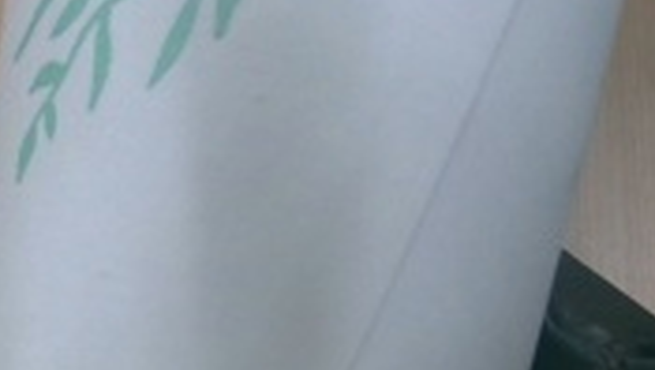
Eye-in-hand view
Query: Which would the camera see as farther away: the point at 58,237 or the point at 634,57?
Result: The point at 634,57 is further.
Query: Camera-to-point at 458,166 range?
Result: Roughly 0.059 meters from the viewpoint.
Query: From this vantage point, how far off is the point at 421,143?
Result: 0.058 meters from the camera.
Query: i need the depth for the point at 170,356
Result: Its depth is about 0.057 meters.
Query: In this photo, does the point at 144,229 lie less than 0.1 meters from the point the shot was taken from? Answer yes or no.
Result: Yes
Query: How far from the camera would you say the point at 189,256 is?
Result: Around 0.056 meters.
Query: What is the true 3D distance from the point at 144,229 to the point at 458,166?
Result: It's about 0.022 meters.
